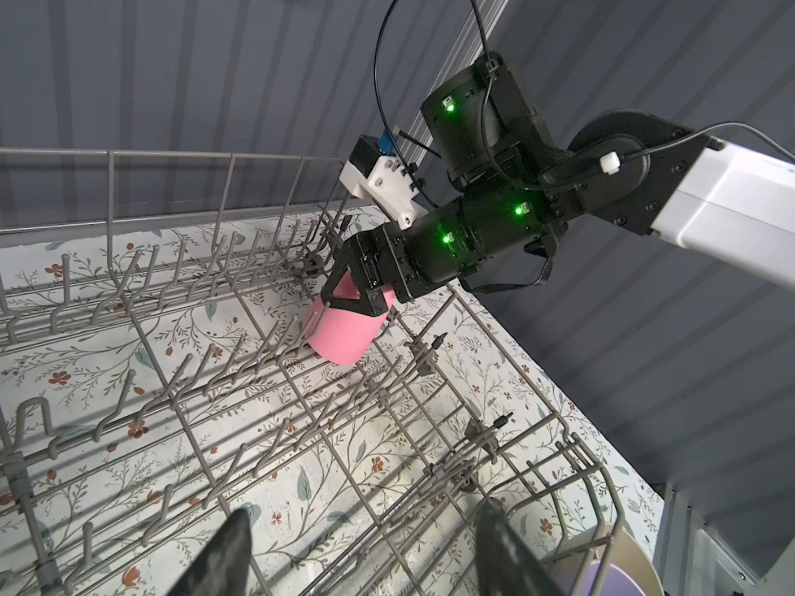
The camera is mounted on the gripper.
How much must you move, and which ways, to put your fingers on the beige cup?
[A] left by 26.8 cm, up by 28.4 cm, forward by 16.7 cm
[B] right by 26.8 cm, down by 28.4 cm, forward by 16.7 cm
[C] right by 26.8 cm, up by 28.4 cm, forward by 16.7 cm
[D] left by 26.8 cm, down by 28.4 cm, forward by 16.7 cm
[B] right by 26.8 cm, down by 28.4 cm, forward by 16.7 cm
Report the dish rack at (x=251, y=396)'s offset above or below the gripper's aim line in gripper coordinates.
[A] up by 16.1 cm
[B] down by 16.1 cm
[B] down by 16.1 cm
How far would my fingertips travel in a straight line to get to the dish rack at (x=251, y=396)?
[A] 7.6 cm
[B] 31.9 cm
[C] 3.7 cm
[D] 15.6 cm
[B] 31.9 cm
